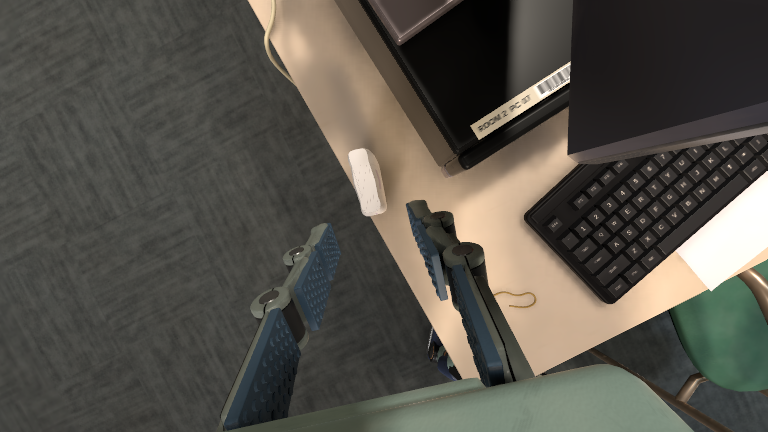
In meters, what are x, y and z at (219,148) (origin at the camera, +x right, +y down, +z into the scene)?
(-0.647, -0.266, 1.095)

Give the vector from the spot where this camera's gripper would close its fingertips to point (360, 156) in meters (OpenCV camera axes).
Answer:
(-0.014, -0.070, 0.083)

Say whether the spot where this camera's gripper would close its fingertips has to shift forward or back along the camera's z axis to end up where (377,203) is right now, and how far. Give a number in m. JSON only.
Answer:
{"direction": "forward", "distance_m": 0.092}

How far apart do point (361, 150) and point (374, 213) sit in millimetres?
61

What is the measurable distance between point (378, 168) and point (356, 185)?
0.058m

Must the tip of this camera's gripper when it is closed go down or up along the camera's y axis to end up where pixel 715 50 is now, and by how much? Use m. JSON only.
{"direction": "up", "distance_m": 0.063}

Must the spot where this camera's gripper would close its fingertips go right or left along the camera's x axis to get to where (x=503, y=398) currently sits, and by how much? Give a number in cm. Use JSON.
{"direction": "right", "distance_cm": 2.4}

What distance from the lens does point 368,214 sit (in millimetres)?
269

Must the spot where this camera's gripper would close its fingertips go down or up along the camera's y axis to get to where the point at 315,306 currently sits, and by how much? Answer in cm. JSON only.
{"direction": "down", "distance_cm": 2.6}

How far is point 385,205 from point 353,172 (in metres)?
0.049

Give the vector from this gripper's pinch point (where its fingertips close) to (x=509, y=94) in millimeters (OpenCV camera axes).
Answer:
(112, -117, 63)

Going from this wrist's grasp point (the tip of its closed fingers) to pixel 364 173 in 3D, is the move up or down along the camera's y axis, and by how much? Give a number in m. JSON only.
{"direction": "up", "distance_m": 0.055}

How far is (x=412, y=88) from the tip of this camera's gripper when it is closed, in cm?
14.8

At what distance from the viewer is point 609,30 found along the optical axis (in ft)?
0.381

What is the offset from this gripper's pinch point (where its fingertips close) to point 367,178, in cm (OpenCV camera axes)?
(-0.8, -5.1, 8.7)

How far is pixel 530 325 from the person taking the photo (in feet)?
1.120

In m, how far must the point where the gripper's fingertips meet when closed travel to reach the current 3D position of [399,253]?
0.178

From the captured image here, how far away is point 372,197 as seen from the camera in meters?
0.261

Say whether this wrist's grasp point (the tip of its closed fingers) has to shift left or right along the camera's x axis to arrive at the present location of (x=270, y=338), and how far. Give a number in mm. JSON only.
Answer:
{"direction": "left", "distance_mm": 31}

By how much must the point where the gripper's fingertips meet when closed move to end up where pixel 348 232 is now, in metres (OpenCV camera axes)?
(-0.132, 0.049, 0.923)
